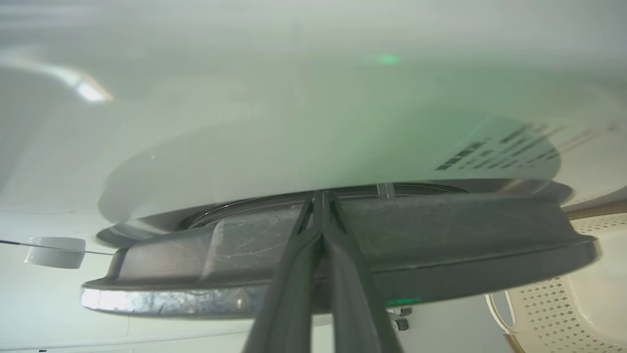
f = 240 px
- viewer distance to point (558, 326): 35.0 cm
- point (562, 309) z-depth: 35.7 cm
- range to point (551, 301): 36.1 cm
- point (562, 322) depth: 35.1 cm
